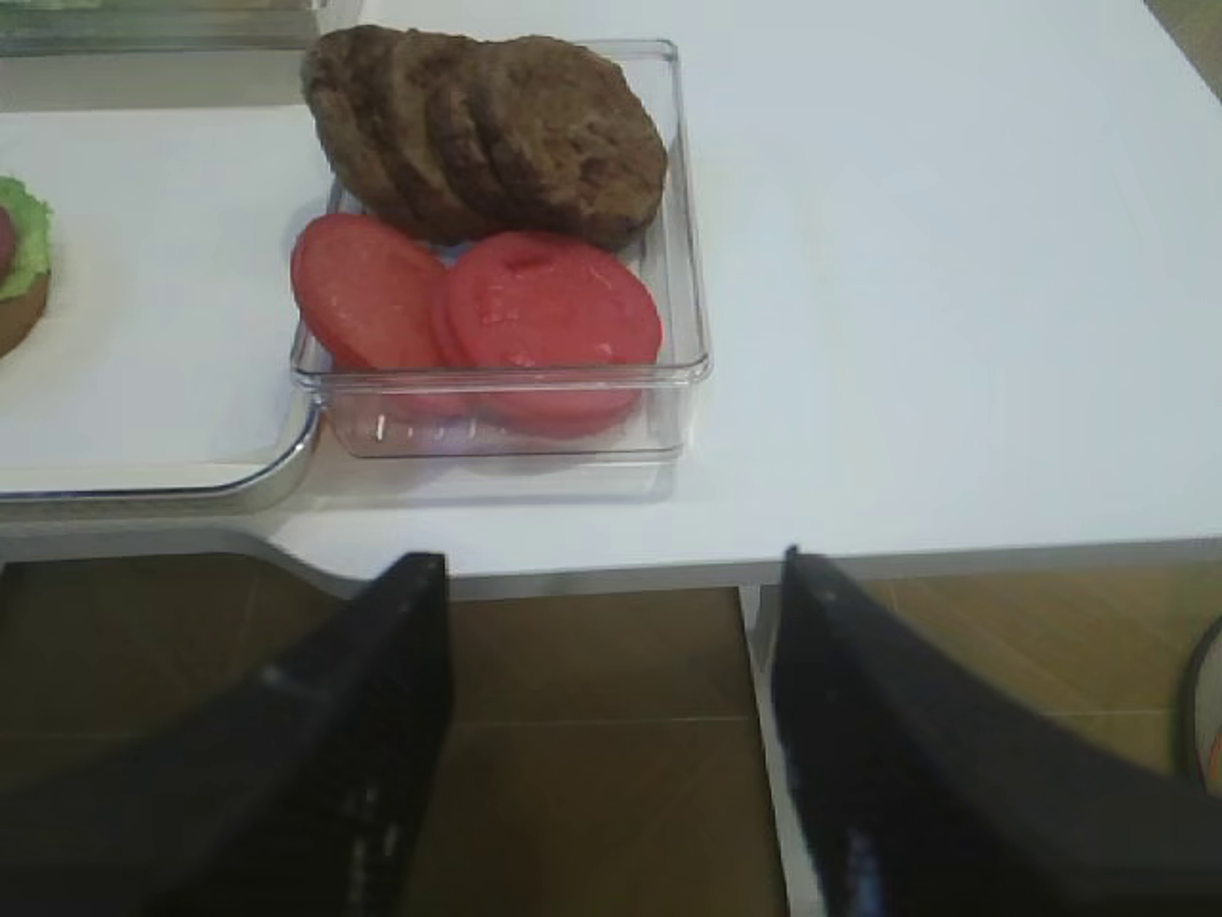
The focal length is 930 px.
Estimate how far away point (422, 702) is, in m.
0.106
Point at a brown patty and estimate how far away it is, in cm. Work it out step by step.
Pixel: (575, 148)
Edge pixels: (508, 42), (631, 238)
Apparent span = √((631 - 508)² + (238 - 42)²) = 231 px
Actual span ≈ 8.8 cm
Distance from the camera = focal length × actual span / apparent span = 930 × 8.8 / 231 = 35.4 cm
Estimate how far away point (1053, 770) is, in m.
0.068
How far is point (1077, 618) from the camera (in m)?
1.169
